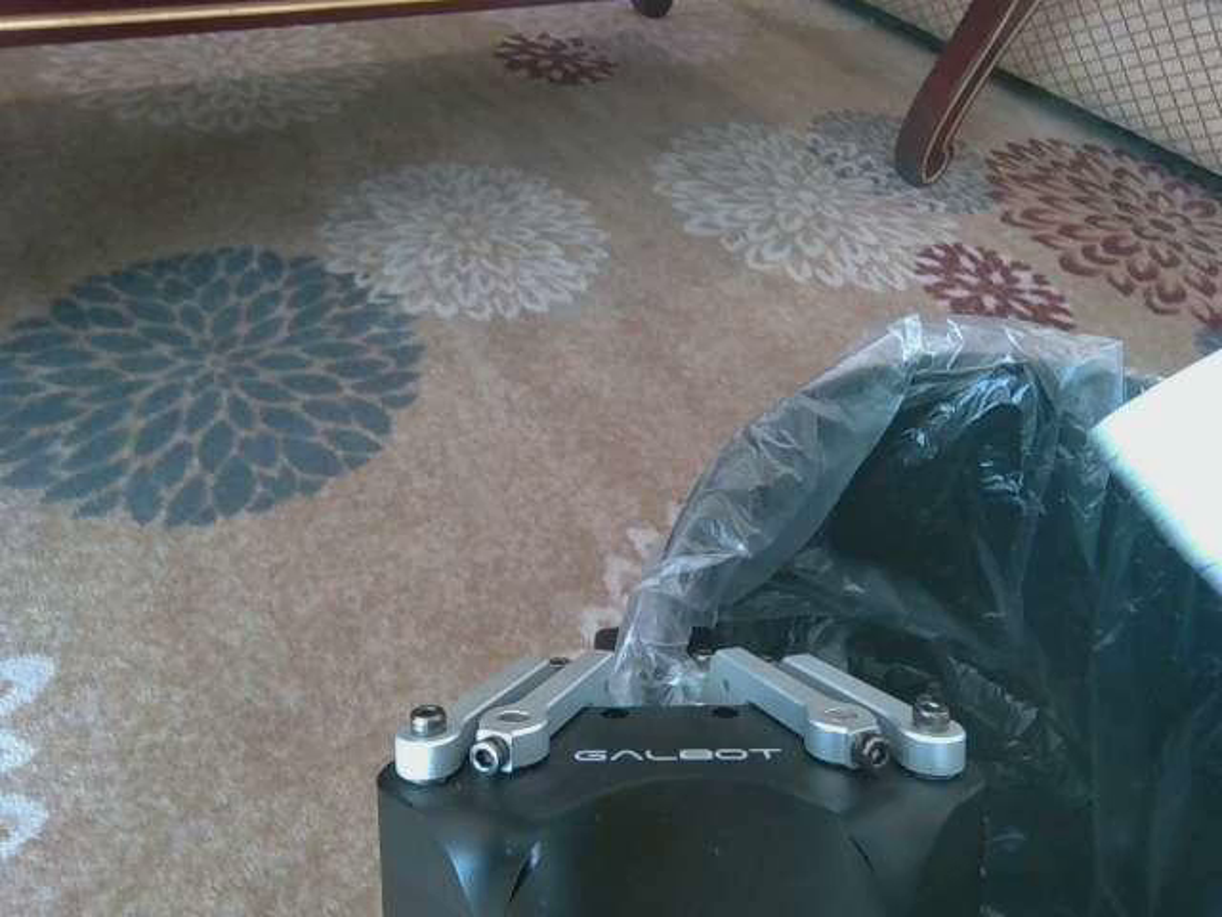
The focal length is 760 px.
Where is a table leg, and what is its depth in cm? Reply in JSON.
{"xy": [953, 96], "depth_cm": 104.7}
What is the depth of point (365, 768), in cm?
48.4
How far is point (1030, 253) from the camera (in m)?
1.072
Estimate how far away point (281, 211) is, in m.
0.871
